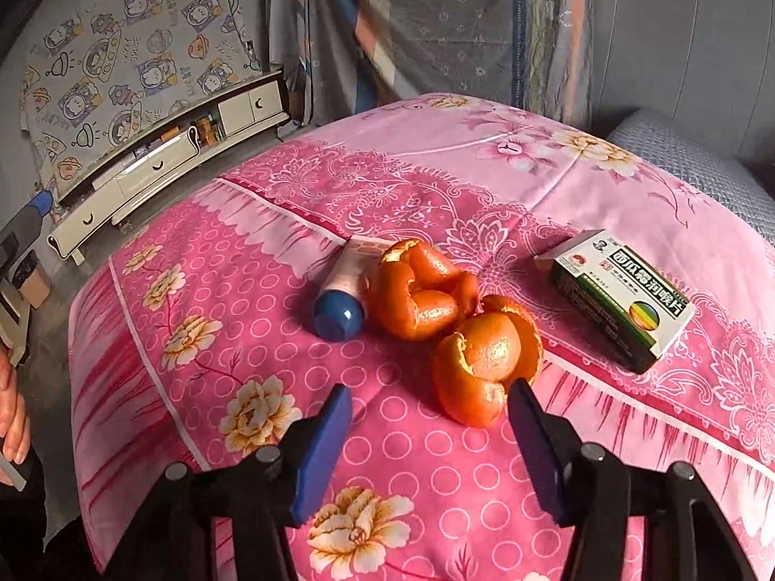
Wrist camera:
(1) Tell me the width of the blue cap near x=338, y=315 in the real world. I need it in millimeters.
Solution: about 30mm
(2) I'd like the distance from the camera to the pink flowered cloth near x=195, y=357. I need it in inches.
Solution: about 7.1in
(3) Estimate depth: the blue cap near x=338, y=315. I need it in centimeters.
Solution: about 18.1cm
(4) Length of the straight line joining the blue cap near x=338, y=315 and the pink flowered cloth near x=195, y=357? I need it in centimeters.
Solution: about 11.0cm
